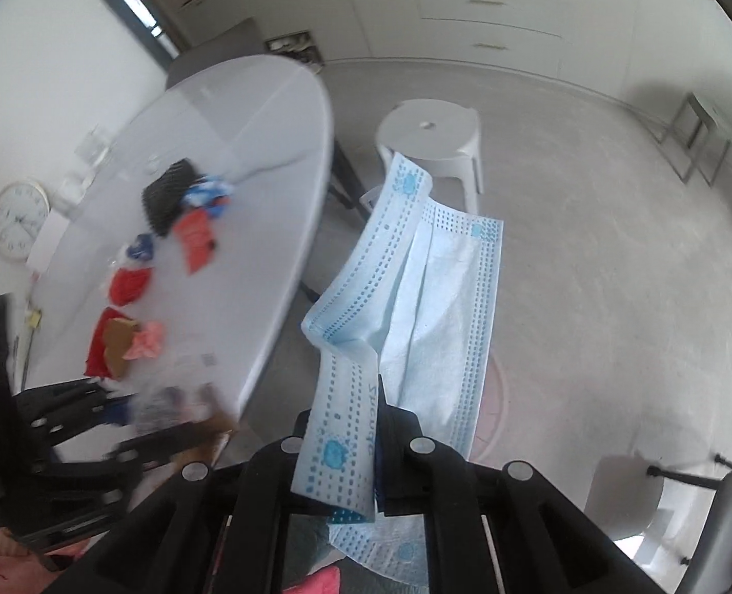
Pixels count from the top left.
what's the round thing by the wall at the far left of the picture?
it's a clock with a white face.
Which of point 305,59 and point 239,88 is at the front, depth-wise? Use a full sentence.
The nearer to the camera, of point 305,59 and point 239,88, is point 239,88.
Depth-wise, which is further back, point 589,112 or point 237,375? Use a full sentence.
Comparing point 237,375 and point 589,112, the more distant object is point 589,112.
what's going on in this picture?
a black gripper is holding up a light blue disposable face mask beside a white oval table scattered with small crumpled bits, in a room with a pale grey floor.
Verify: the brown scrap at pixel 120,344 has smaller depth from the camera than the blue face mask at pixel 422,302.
no
